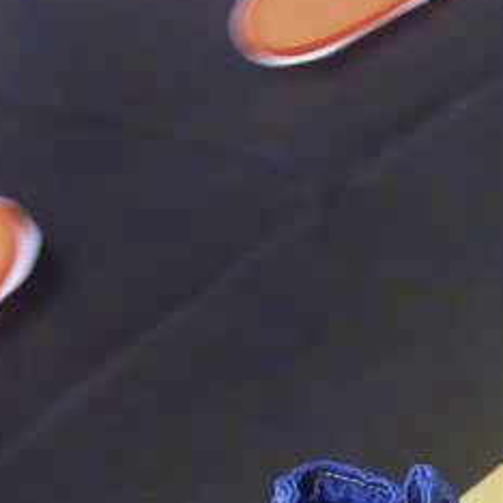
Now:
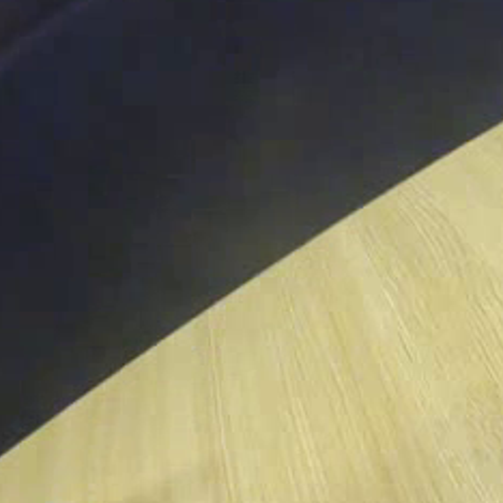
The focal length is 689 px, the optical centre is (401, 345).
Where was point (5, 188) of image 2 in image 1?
[132, 477]
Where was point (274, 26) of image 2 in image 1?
[411, 300]
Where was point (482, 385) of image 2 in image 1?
out of view
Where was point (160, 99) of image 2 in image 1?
[300, 382]
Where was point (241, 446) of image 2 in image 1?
out of view
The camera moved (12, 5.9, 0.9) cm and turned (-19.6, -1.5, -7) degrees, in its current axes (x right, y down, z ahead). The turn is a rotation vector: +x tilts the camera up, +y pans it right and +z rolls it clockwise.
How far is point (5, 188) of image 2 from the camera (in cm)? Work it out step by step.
In image 1: (132, 477)
Lens distortion: too large to triangulate
Depth ≈ 44.2 cm
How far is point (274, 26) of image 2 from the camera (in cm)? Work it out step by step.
In image 1: (411, 300)
Lens distortion: too large to triangulate
Depth ≈ 42.2 cm
